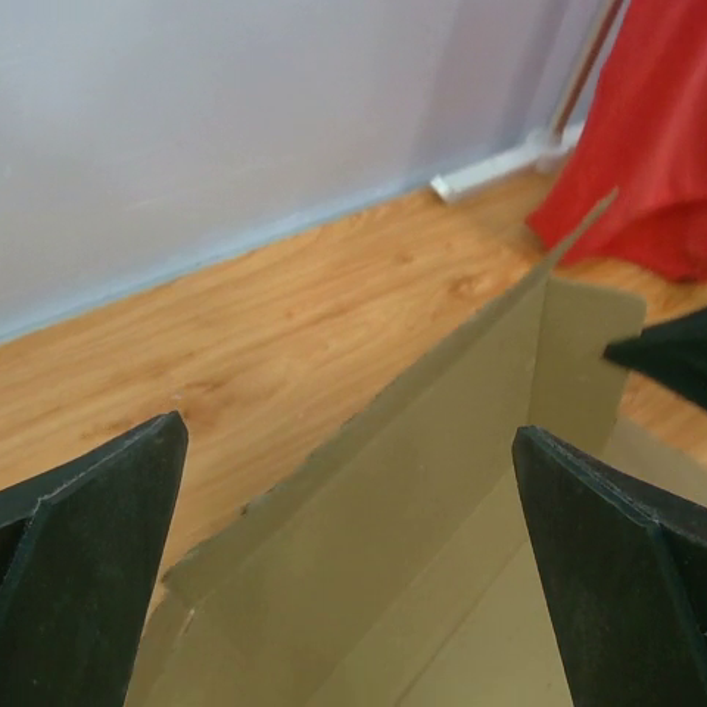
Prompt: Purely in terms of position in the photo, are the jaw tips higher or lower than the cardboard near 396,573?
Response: In the photo, the jaw tips appear higher than the cardboard near 396,573.

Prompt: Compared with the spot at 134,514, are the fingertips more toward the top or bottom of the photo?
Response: The fingertips are closer to the top edge than the spot at 134,514.

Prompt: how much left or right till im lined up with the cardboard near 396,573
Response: About 32 millimetres right.

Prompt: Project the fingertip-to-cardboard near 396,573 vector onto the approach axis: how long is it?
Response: 58 millimetres ahead.

